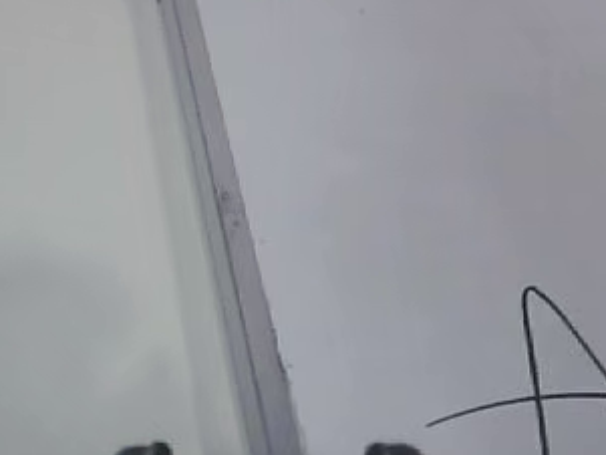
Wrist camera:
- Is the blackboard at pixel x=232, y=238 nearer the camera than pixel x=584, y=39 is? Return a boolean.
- true
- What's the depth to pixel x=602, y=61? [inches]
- That's 17.4 in.
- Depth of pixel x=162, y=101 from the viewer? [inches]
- Its depth is about 17.2 in.
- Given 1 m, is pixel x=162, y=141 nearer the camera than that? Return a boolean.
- true
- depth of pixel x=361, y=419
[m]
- I'd say 0.333 m.
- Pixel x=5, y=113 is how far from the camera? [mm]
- Looks like 435 mm.
